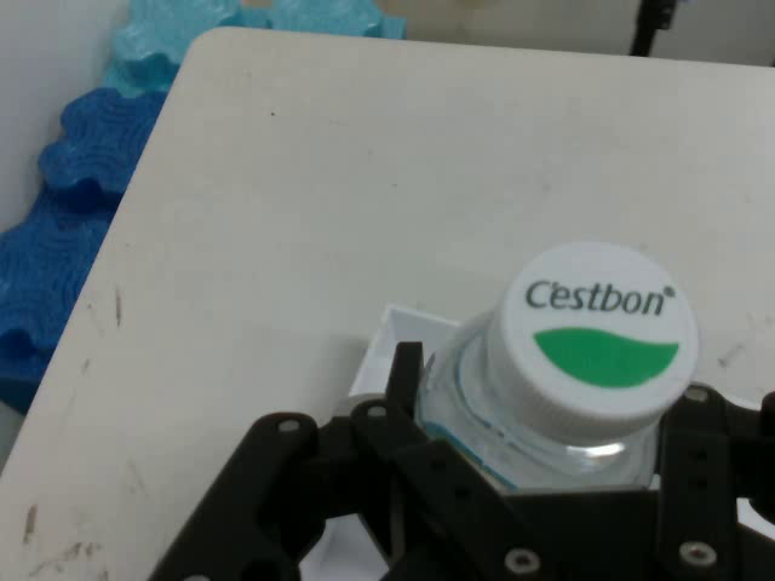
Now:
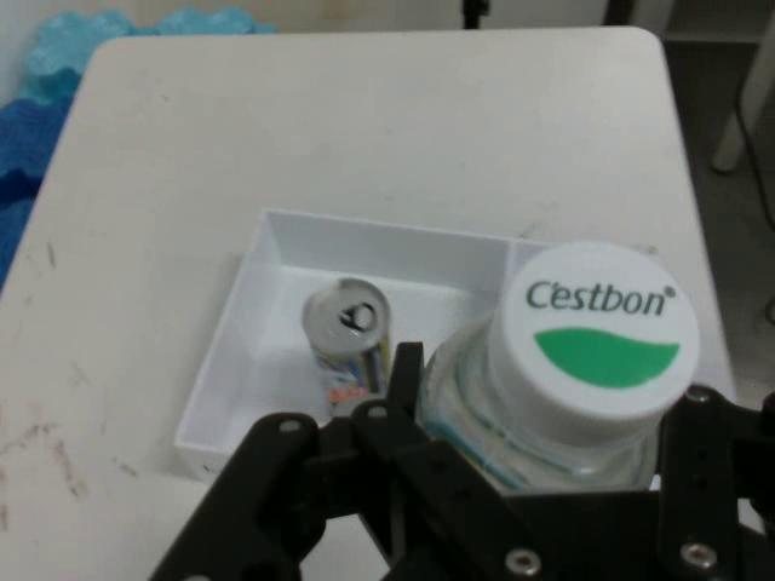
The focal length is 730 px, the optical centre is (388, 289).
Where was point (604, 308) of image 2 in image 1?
moved
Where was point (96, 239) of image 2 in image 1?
[173, 291]
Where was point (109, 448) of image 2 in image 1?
out of view
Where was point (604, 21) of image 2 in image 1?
out of view
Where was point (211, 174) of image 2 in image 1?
[318, 219]
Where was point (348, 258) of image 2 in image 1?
hidden
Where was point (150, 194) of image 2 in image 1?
[243, 238]
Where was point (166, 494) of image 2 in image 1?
out of view
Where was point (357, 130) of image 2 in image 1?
[504, 176]
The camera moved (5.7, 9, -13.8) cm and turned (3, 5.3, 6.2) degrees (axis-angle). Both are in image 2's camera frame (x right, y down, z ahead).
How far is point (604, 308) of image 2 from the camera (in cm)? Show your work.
Same point in image 1: it moved, so can't triangulate
Estimated depth ≈ 13.1 cm
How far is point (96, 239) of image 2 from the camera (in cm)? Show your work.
Same point in image 1: (173, 291)
Lens distortion: small
Corrected for the turn = (173, 291) rotated by (-3, -5.3, -6.2) degrees = (100, 358)
Disparity in y = 358 - 239 = 119 px
Pixels from centre = 358 - 289 = 69 px
Depth = (focal length · move down - pixels from centre · move ahead) / disparity = (730 · 9 - 69 · (-13.8)) / 119 = (6570 - (-952.2)) / 119 = 7522.2 / 119 = 63.2 cm
